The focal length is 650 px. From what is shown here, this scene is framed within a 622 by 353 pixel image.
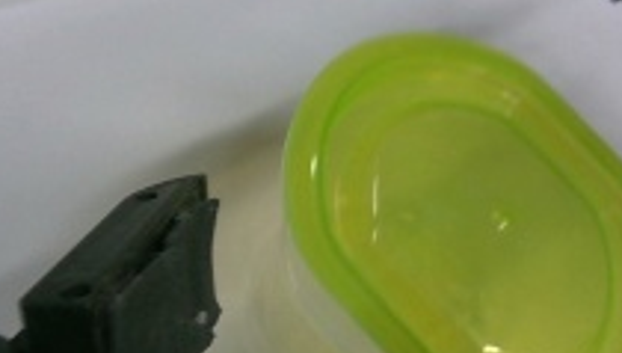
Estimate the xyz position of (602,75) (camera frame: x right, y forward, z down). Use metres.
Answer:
(0.148, 0.315, -0.051)

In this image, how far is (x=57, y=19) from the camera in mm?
201

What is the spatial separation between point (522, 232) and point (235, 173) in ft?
0.29

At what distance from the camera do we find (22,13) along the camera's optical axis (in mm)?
197

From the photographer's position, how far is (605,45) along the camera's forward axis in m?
0.34

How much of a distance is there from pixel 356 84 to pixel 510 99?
0.05 m

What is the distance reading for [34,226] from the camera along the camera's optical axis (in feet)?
0.54

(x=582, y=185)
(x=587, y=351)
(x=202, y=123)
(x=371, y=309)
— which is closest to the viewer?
(x=371, y=309)

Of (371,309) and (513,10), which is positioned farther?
(513,10)

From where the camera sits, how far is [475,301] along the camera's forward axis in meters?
0.13

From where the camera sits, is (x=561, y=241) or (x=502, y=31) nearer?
(x=561, y=241)

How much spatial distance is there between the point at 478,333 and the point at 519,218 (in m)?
0.04

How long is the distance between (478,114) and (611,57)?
0.21 m

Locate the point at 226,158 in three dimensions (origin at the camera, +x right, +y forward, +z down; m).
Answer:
(-0.025, 0.198, -0.005)

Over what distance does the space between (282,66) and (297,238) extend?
0.12 m

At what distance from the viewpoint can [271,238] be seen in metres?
0.19

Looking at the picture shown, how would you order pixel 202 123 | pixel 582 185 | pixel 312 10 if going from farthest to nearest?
pixel 312 10, pixel 202 123, pixel 582 185

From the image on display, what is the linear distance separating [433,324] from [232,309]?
67mm

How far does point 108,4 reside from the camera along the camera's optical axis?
21.1 cm

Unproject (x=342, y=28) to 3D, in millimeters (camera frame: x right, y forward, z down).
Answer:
(13, 253, -58)

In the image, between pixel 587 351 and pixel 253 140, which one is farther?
pixel 253 140

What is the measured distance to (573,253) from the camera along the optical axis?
0.489 ft

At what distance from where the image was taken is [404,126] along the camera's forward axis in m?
0.15
